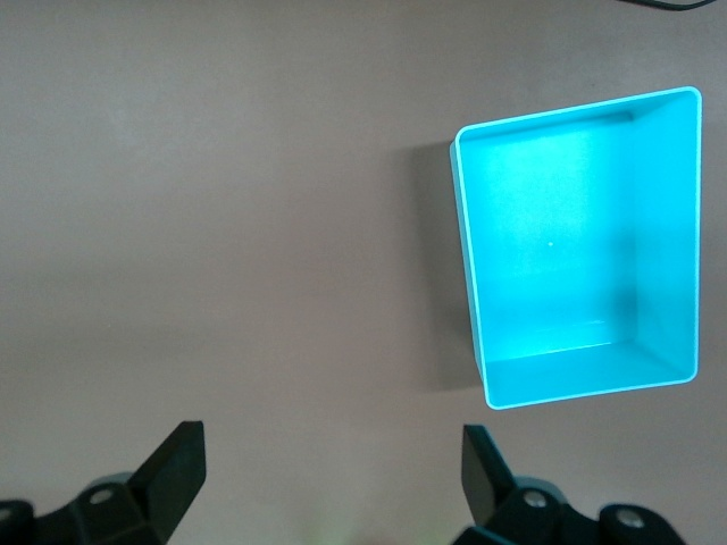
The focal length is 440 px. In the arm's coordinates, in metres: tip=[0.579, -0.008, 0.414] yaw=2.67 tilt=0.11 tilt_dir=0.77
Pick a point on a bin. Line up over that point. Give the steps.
Bin: pixel (568, 112)
Going straight down, the gripper lands at: (366, 250)
Offset right in the picture ≈ 0.208 m
Offset up in the picture ≈ 0.154 m
Picture right, in the arm's axes = (cos(yaw), sin(yaw)) = (cos(2.67), sin(2.67)) = (-0.891, 0.454)
Picture up, in the arm's axes = (-sin(yaw), cos(yaw)) = (-0.454, -0.891)
Move = offset right * picture right + offset up * picture up = 0.208 * (-0.891, 0.454) + 0.154 * (-0.454, -0.891) = (-0.255, -0.043) m
Goal = tip + move = (0.579, -0.008) + (-0.255, -0.043) = (0.324, -0.051) m
Length of the move = sqrt((-0.255)^2 + (-0.043)^2) = 0.259 m
Lined up before moving (within 0.02 m)? 0.259 >= 0.02, so no
